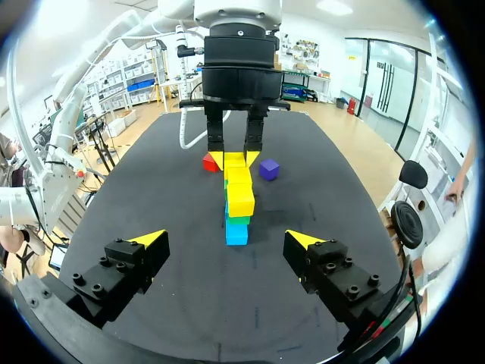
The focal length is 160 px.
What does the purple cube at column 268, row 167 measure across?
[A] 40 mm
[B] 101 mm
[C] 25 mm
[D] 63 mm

A

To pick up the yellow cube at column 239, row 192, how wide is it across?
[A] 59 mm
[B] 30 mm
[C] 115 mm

B

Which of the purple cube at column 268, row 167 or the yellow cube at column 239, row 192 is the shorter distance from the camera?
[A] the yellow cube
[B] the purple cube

A

